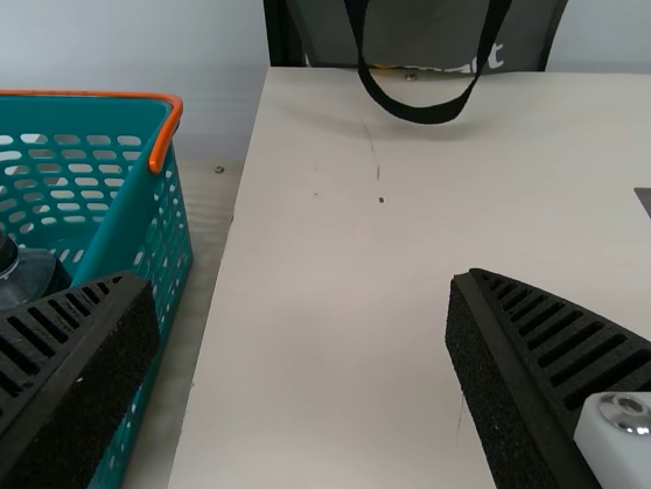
Find the black-capped bottle and give the pixel.
[16, 286]

quick check: the surface at [15, 327] or the surface at [219, 396] closer to cam? Answer in a sentence.
That's the surface at [15, 327].

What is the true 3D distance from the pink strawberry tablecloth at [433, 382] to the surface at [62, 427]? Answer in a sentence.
I don't see any pink strawberry tablecloth in this image.

Camera distance of the teal basket? Tell me briefly.
About 351 millimetres from the camera.

how far away is the surface at [214, 194] from the camera in this shot
Tell me briefly.
615 millimetres.

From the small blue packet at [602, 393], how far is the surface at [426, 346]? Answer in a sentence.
This photo doesn't show any small blue packet.

